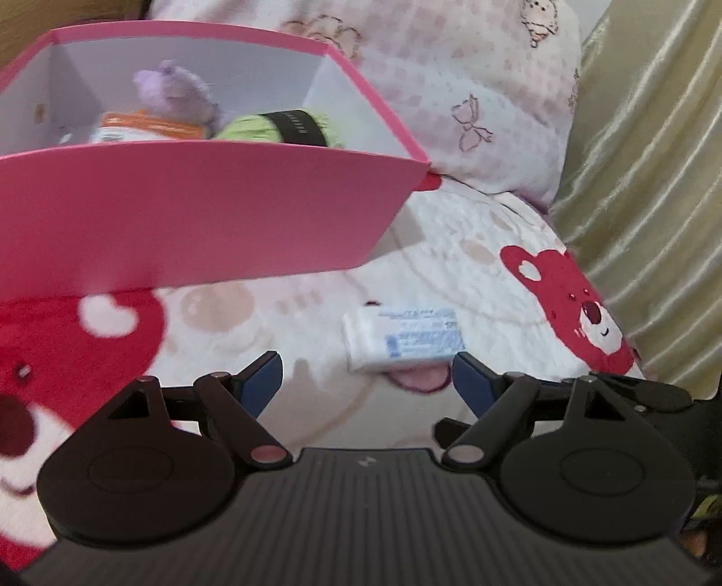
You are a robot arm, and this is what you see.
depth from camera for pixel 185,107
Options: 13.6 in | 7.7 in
7.7 in
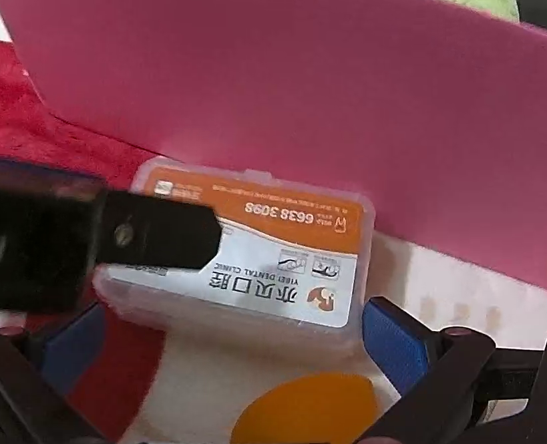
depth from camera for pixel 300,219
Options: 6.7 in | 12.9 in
6.7 in
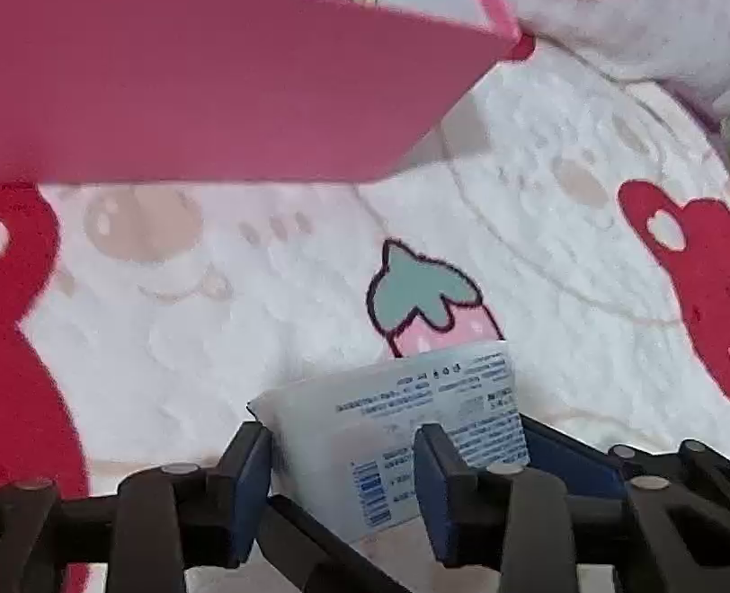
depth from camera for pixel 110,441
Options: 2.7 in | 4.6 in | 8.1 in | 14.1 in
8.1 in
